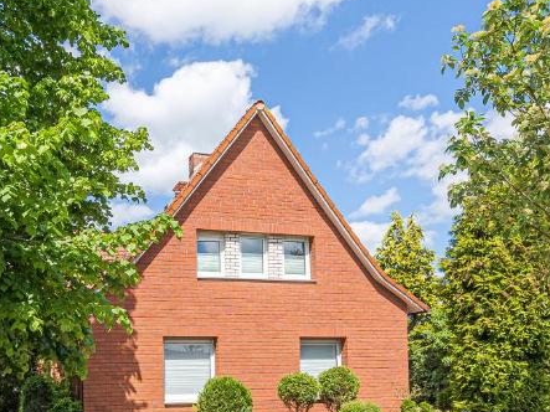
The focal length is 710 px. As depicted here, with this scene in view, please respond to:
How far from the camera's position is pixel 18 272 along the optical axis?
841 cm

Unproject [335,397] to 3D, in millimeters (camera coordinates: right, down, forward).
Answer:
(1352, 4436, 16914)

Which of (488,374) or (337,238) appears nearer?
(488,374)

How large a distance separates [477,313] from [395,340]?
18.6 feet

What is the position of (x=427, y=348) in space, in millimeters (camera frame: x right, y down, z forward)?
(4093, 3865, 20177)

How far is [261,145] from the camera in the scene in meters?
17.8

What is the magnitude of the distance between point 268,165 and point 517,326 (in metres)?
7.13

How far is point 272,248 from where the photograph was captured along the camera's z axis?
17.8 meters

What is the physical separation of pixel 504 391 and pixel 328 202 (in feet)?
21.8

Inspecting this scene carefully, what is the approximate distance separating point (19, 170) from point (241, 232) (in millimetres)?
10413

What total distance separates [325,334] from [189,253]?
4.08 m

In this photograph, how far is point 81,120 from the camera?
8.21 m

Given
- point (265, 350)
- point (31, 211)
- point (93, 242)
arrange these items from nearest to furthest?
point (31, 211) < point (93, 242) < point (265, 350)

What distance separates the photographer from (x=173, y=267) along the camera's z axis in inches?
643

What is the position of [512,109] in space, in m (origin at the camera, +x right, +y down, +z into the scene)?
(2.98, -1.24, 9.40)

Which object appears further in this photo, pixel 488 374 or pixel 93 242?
pixel 488 374

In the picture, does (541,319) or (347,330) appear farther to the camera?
(347,330)

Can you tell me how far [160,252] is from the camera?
16186mm

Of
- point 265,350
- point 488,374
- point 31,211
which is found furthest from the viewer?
point 265,350

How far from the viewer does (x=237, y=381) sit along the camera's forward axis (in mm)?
14622

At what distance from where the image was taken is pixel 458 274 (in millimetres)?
13908

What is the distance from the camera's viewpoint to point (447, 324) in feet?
46.6

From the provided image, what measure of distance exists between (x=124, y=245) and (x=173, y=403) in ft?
24.5
